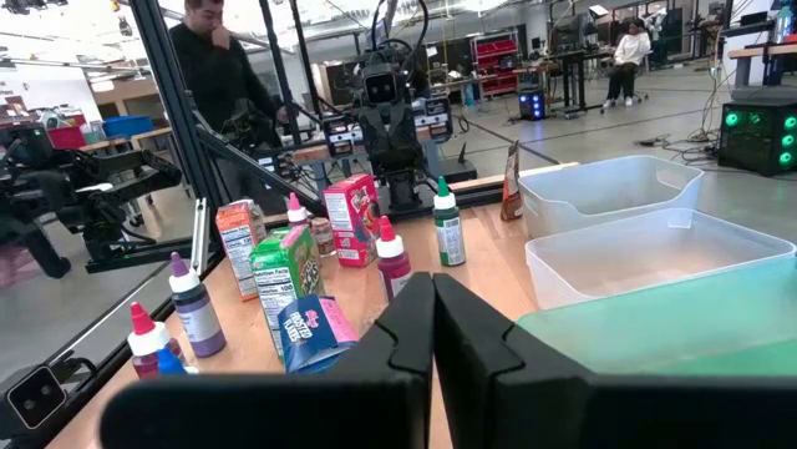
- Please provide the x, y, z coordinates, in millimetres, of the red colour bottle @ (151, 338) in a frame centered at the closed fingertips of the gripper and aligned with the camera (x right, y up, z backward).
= -206, -74, -210
